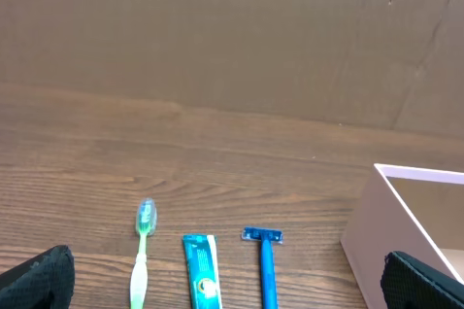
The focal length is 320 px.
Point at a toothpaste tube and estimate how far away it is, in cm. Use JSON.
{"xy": [201, 247], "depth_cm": 30.1}
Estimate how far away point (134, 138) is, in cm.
47.4
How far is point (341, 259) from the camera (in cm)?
32.5
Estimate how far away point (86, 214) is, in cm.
33.0
